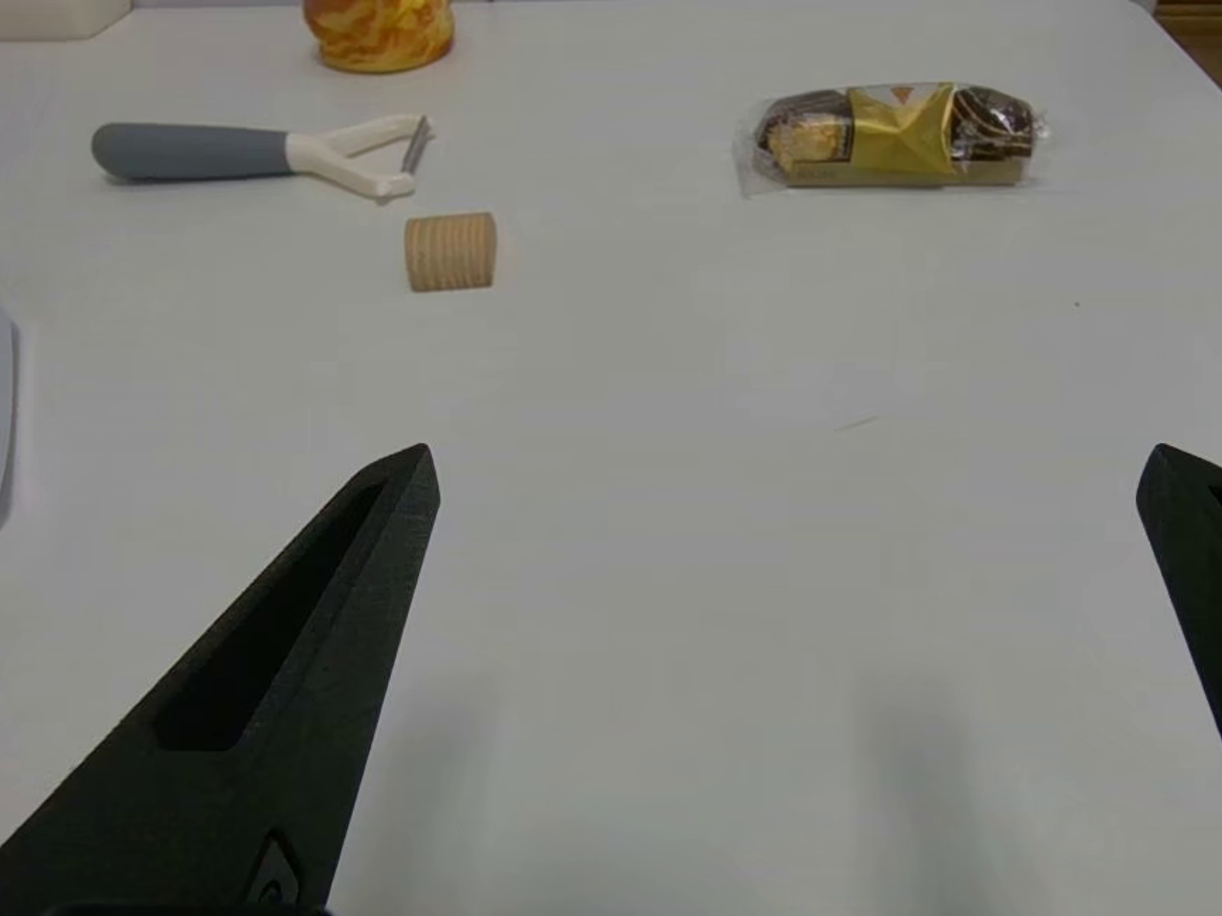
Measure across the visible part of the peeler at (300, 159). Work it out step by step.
Actual span ≈ 12.8 cm
Edge pixels: (101, 165), (420, 156)
Apparent span = √((420 - 101)² + (165 - 156)²) = 319 px
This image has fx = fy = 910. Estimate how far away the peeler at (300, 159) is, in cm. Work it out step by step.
Depth = focal length · actual span / apparent span = 910 · 12.8 / 319 = 36.5 cm
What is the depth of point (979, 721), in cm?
19.8
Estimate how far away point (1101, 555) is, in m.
0.231
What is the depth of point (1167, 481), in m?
0.120
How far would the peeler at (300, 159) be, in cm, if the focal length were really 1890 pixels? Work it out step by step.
Depth = focal length · actual span / apparent span = 1890 · 12.8 / 319 = 75.8 cm
